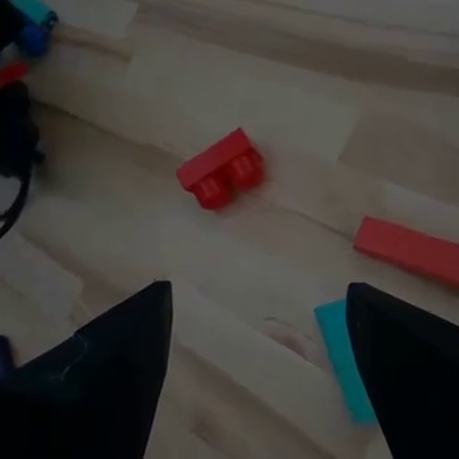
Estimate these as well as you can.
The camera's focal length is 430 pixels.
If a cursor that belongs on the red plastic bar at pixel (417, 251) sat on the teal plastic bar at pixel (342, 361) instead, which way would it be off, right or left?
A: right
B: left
B
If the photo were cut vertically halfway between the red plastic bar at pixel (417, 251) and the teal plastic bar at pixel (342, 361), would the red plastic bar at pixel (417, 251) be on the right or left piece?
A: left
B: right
B
